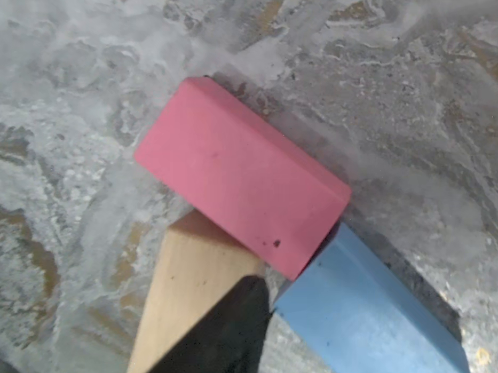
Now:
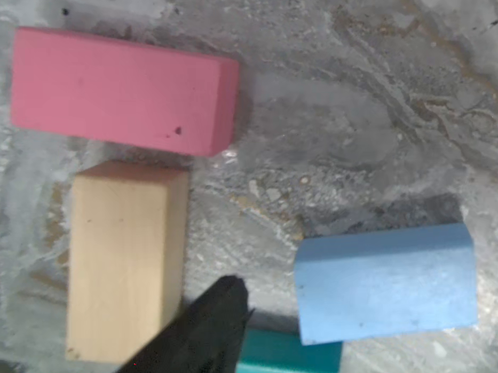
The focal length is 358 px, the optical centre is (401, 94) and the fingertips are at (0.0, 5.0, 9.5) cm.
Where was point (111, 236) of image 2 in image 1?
[191, 297]
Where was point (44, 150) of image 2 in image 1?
[133, 187]
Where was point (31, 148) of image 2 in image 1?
[121, 183]
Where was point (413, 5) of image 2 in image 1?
out of view
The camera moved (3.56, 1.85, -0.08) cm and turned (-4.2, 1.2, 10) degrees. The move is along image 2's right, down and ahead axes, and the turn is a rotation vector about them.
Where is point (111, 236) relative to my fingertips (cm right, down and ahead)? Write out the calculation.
In image 1: (191, 297)
Lens distortion: small
Corrected for the turn = (191, 297) rotated by (4.2, -1.2, -10) degrees = (225, 298)
Disparity in x = 225 - 111 = 114 px
Pixels from centre = 225 - 401 = -176 px
Depth = (focal length · move right - pixels from centre · move ahead) / disparity = (358 · 3.56 - (-176) · (-0.08)) / 114 = (1274.48 - 14.08) / 114 = 1260.4 / 114 = 11.1 cm
Right of the camera ≈ -9.0 cm
Down from the camera ≈ 4.1 cm
Offset = (right, down, depth) - fingertips = (-9.0, 4.1, 11.1) - (0.0, 5.0, 9.5) = (-9.0, -0.9, 1.6) cm
If I closed now, would that point be between the fingertips? no
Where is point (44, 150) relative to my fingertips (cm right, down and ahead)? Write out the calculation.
In image 1: (133, 187)
Lens distortion: small
Corrected for the turn = (133, 187) rotated by (4.2, -1.2, -10) degrees = (145, 206)
Disparity in x = 145 - 44 = 101 px
Pixels from centre = 145 - 401 = -256 px
Depth = (focal length · move right - pixels from centre · move ahead) / disparity = (358 · 3.56 - (-256) · (-0.08)) / 101 = (1274.48 - 20.48) / 101 = 1254 / 101 = 12.4 cm
Right of the camera = (x - centre x) · depth / focal length = (44 - 401) · 12.4 / 358 = -12.4 cm
Down from the camera = (y - centre y) · depth / focal length = (150 - 94) · 12.4 / 358 = 1.9 cm
Offset = (right, down, depth) - fingertips = (-12.4, 1.9, 12.4) - (0.0, 5.0, 9.5) = (-12.4, -3.1, 2.9) cm
If I closed now, would that point be between the fingertips? no
